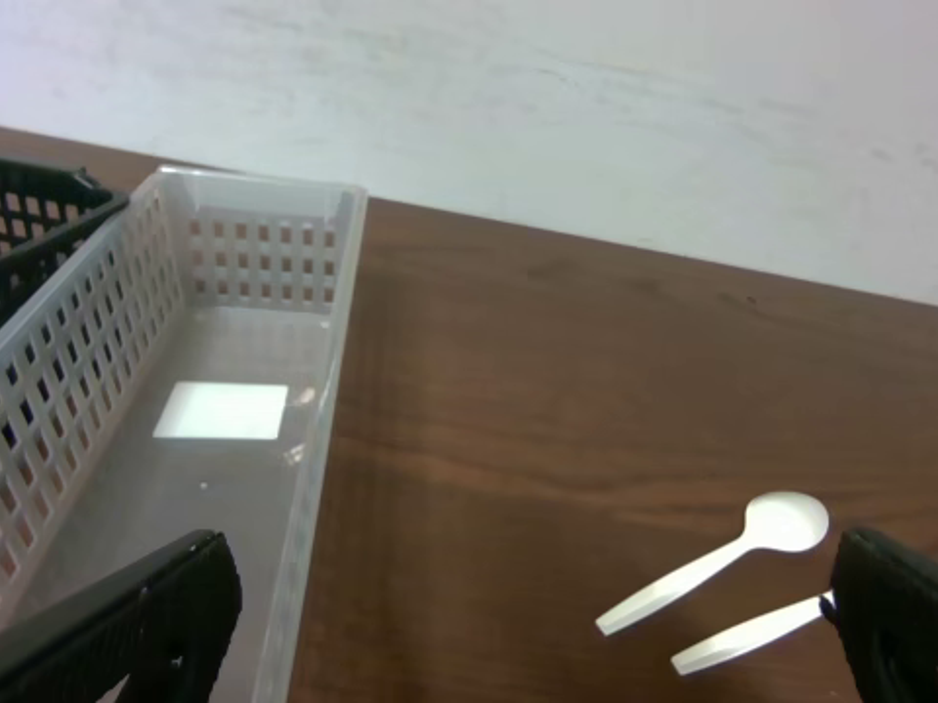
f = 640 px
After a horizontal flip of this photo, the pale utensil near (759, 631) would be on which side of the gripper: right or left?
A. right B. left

B. left

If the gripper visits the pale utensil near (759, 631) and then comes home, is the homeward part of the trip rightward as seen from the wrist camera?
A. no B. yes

A. no

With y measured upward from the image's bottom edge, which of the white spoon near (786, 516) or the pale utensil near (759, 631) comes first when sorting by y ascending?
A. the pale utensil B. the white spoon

A. the pale utensil

